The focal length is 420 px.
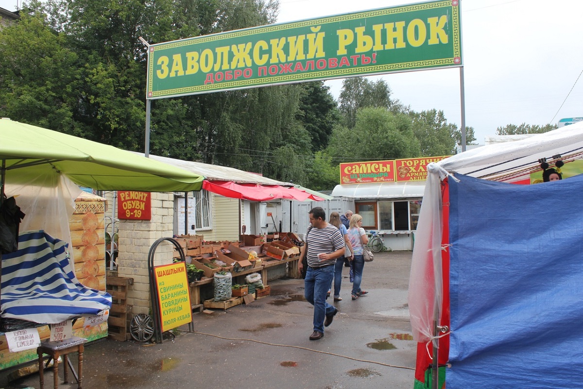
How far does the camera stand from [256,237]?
1123 centimetres

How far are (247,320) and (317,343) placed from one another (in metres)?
1.70

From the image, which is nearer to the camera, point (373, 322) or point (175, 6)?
point (373, 322)

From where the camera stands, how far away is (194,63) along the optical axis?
7.38 meters

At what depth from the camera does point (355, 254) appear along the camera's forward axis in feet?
28.8

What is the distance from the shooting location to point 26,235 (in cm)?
422

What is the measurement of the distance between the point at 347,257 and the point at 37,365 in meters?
5.58

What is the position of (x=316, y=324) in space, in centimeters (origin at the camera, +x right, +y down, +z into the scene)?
(36, 190, 620)

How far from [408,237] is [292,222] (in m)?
5.89

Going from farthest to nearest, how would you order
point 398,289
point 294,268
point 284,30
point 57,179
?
1. point 294,268
2. point 398,289
3. point 284,30
4. point 57,179

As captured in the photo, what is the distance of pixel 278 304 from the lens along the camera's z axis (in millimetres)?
8648

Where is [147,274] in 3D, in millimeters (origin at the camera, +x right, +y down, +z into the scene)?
(-2142, 1200, 6328)

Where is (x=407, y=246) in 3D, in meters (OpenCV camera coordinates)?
(5.50, 2.48, 20.12)

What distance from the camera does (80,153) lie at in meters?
3.00

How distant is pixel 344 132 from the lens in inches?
1427

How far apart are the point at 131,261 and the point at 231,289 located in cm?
226

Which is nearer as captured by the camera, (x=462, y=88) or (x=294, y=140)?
(x=462, y=88)

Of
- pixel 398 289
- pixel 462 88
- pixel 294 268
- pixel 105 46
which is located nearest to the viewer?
pixel 462 88

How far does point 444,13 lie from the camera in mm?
6000

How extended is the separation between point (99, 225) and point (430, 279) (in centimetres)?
464

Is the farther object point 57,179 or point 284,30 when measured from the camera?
point 284,30

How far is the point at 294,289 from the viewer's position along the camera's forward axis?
1035 cm

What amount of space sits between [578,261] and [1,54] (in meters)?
21.6
